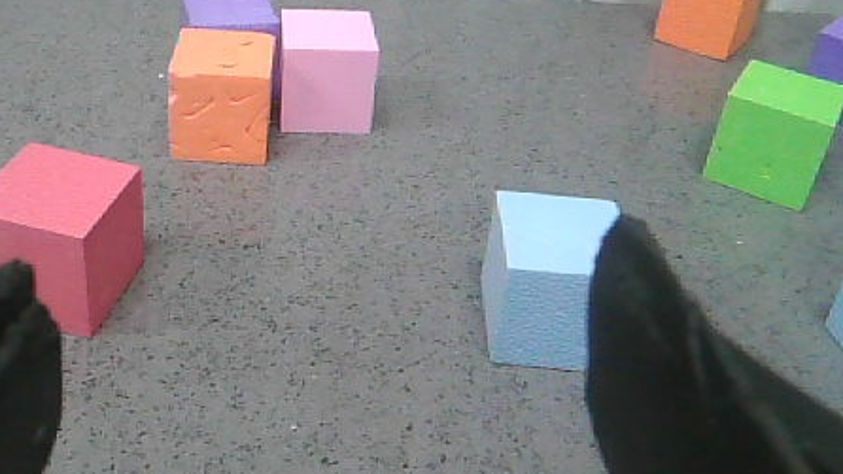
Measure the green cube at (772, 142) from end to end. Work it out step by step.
Physical span ≈ 8.1 cm
Edge pixels: (754, 196), (796, 72)
Span in pixels = √((796 - 754)² + (196 - 72)²) = 131 px
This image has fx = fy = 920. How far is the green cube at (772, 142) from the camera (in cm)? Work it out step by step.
Distance from the camera = focal length · physical span / span in pixels = 920 · 8.1 / 131 = 56.9 cm
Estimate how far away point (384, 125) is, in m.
0.623
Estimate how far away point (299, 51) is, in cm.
57.4
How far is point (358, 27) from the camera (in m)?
0.606
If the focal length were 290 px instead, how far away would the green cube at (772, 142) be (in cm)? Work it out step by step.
Distance from the camera = focal length · physical span / span in pixels = 290 · 8.1 / 131 = 17.9 cm
